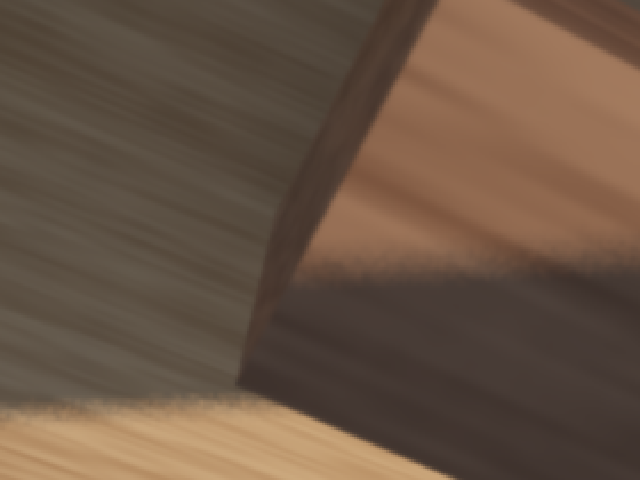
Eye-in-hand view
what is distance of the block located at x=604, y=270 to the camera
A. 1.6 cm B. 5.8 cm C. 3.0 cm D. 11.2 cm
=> D.
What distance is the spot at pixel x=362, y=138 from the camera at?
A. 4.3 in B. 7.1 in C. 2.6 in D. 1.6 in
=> A.
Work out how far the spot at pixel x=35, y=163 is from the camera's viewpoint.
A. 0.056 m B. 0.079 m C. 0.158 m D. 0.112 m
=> C.
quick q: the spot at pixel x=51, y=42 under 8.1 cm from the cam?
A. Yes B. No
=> B.
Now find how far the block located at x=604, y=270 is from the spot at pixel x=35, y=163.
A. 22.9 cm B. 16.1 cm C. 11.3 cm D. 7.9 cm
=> D.
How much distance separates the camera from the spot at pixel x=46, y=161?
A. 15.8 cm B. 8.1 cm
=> A.
